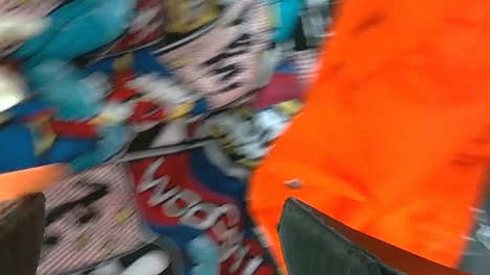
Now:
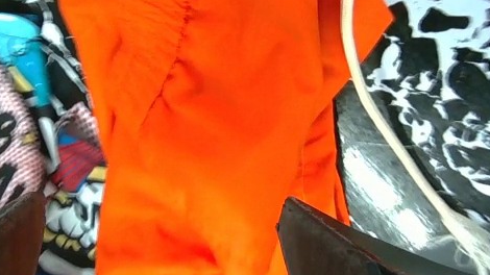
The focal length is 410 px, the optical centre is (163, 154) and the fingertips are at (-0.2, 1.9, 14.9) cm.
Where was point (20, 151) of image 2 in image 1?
[250, 61]
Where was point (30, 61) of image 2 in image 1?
[286, 7]
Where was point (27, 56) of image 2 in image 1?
[287, 3]
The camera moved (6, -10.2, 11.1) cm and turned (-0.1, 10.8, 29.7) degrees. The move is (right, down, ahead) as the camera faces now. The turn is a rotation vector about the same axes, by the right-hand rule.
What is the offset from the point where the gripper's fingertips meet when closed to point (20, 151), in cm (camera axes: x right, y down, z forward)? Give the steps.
In image 1: (250, 61)
Lens distortion: small
Corrected for the turn = (250, 61) rotated by (0.1, -10.8, -29.7) degrees = (118, 50)
Disparity in y = 50 − 151 = -101 px
Pixels from centre = 50 − 154 = -104 px
Depth = (focal length × move down − pixels from centre × move ahead) ÷ disparity = (410 × (-10.2) − (-104) × 11.1) ÷ (-101) = (-4182 − (-1154.4)) ÷ (-101) = -3027.6 ÷ (-101) = 30.0 cm
Right of the camera = (x − centre x) × depth ÷ focal length = (20 − 163) × 30.0 ÷ 410 = -10.5 cm
Down from the camera = (y − centre y) × depth ÷ focal length = (151 − 154) × 30.0 ÷ 410 = -0.2 cm
Offset = (right, down, depth) − fingertips = (-10.5, -0.2, 30.0) − (-0.2, 1.9, 14.9) = (-10.3, -2.1, 15.1) cm
Between the fingers? no
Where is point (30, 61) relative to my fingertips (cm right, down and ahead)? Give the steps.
In image 1: (286, 7)
Lens distortion: small
Corrected for the turn = (286, 7) rotated by (0.1, -10.8, -29.7) degrees = (123, -12)
Disparity in x = 123 − 30 = 93 px
Pixels from centre = 123 − 163 = -40 px
Depth = (focal length × move right − pixels from centre × move ahead) ÷ disparity = (410 × 6 − (-40) × 11.1) ÷ 93 = (2460 − (-444)) ÷ 93 = 2904 ÷ 93 = 31.2 cm
Right of the camera = (x − centre x) × depth ÷ focal length = (30 − 163) × 31.2 ÷ 410 = -10.1 cm
Down from the camera = (y − centre y) × depth ÷ focal length = (61 − 154) × 31.2 ÷ 410 = -7.1 cm
Offset = (right, down, depth) − fingertips = (-10.1, -7.1, 31.2) − (-0.2, 1.9, 14.9) = (-9.9, -9.0, 16.3) cm
Between the fingers? no
